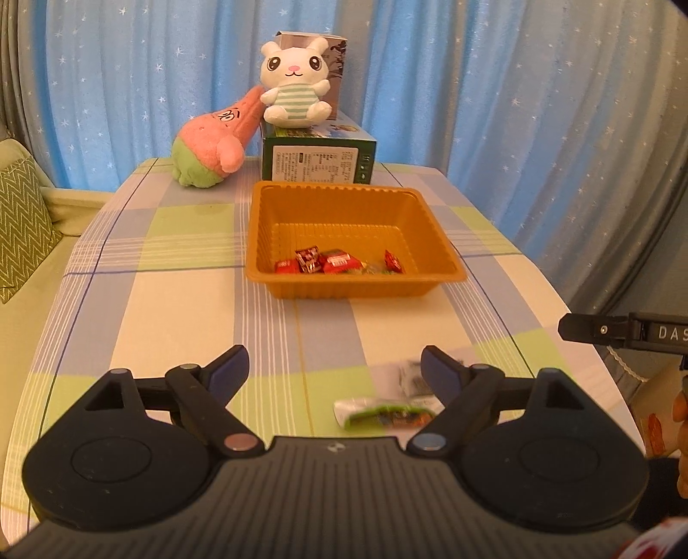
At what distance from the camera does the green-and-white packet at pixel [382, 413] appear?
I'd say 10.7 inches.

What's the z-distance of the pink-and-green plush at pixel [211, 145] from the camera?
Roughly 20.9 inches from the viewpoint.

Is the blurred black-and-white packet at pixel [412, 379] set back farther from the camera than the green box at pixel [318, 161]? Answer yes or no.
no

The white rabbit plush at pixel [295, 81] closer than 45 inches to the lens? Answer yes or no.
yes

Checking: how far is the orange plastic tray at pixel [344, 214] from my camera right now?
20.6 inches from the camera.

